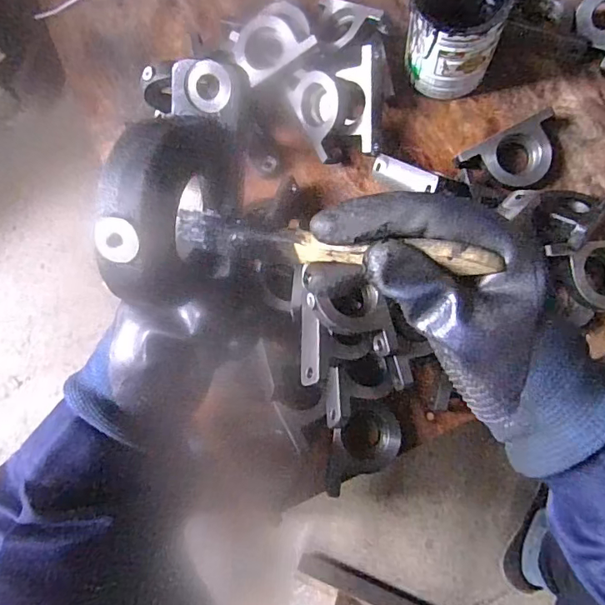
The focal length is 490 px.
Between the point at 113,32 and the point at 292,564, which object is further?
the point at 113,32

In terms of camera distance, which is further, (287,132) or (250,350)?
(287,132)

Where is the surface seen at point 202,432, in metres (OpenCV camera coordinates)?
(-0.134, 0.174, 0.687)

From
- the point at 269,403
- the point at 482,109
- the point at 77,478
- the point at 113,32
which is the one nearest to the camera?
the point at 77,478

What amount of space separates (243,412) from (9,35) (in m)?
1.221

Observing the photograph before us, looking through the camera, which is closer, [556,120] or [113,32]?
[556,120]

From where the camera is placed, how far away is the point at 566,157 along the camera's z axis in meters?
0.679

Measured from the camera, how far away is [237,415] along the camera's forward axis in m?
0.658

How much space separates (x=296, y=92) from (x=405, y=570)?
0.717 metres

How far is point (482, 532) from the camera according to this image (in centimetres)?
71.7

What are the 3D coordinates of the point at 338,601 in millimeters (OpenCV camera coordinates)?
(53, 418, 726)

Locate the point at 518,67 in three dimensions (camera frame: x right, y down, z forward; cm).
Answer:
(33.4, -36.3, 71.4)

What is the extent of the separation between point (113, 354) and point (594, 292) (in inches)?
22.84

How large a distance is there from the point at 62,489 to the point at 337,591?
1.828 feet

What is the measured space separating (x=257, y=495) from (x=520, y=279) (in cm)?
52.5

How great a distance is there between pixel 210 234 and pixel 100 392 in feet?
0.395

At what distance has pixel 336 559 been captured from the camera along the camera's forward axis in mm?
738

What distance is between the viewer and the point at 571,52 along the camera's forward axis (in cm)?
69.0

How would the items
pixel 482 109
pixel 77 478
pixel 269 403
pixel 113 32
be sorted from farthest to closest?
pixel 113 32, pixel 482 109, pixel 269 403, pixel 77 478

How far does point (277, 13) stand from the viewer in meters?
0.676

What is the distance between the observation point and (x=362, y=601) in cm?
73.1

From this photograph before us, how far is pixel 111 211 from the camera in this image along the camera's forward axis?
0.673 feet

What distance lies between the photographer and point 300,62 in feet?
2.282
